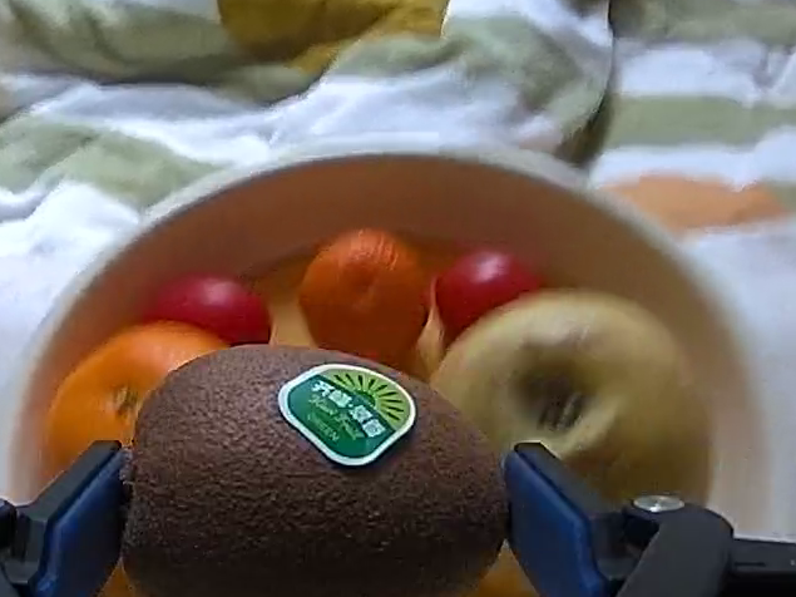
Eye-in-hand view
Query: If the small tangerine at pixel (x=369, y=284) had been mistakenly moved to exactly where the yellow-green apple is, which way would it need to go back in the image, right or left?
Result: Left
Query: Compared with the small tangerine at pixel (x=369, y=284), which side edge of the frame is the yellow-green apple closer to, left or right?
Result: Right
